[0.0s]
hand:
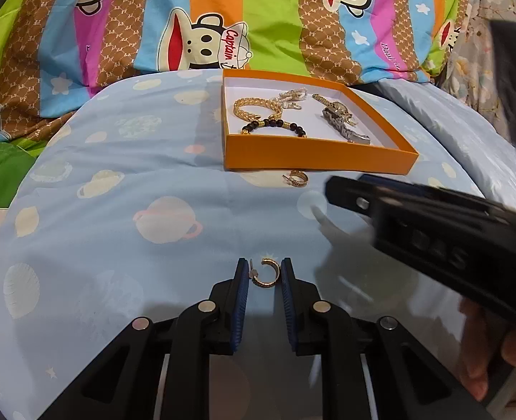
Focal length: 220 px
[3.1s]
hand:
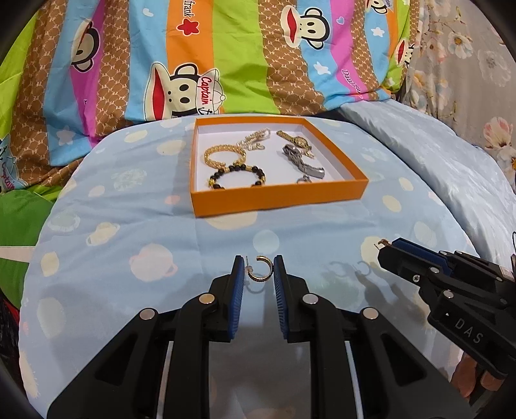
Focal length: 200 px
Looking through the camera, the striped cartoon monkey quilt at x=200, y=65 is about 16.0 in away.
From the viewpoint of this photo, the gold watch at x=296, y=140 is 12.5 in away.
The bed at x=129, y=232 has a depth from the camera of 6.8 in.
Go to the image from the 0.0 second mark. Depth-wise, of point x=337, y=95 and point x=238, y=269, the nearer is point x=238, y=269.
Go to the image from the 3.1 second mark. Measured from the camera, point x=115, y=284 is 5.2 in away.
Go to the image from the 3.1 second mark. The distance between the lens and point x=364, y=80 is 22.4 in.
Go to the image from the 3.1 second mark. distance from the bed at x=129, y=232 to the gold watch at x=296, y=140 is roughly 11.1 in
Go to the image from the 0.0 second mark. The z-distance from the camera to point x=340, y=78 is 17.9 in.
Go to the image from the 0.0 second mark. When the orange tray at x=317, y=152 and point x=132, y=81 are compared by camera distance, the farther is point x=132, y=81.
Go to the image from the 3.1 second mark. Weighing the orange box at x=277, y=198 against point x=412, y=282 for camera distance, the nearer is point x=412, y=282.
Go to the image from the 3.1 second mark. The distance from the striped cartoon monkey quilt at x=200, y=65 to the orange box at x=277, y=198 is 18.0 in.
